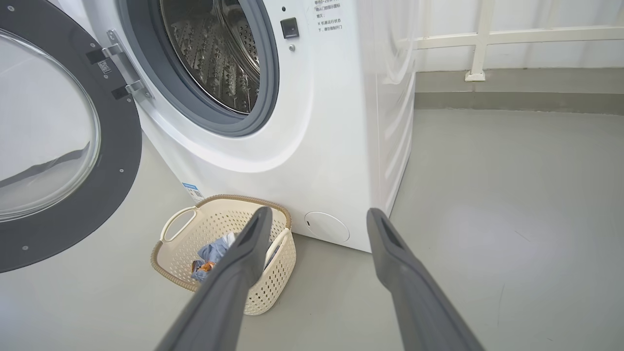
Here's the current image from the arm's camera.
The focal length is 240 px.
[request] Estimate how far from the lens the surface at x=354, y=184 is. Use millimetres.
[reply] Roughly 399 mm
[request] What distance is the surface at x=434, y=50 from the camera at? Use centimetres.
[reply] Roughly 99.7 cm
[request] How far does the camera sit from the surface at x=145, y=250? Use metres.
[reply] Roughly 0.703 m
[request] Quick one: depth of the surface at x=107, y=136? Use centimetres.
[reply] Roughly 47.2 cm
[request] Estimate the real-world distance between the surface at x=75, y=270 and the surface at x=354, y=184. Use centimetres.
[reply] Roughly 88.6 cm
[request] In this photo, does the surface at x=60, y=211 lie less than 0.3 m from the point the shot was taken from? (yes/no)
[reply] No
